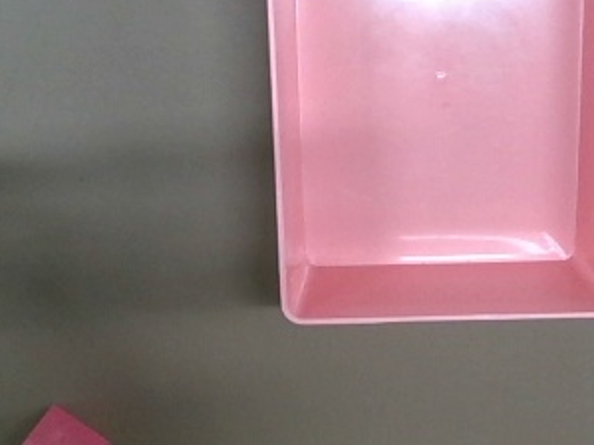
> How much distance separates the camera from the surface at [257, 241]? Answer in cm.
63.3
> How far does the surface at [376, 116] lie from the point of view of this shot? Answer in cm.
59.9
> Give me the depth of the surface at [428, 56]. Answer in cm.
58.4
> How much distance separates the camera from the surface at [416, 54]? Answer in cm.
58.4
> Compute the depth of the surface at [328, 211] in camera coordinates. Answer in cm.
62.2
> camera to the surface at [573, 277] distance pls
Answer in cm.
58.4
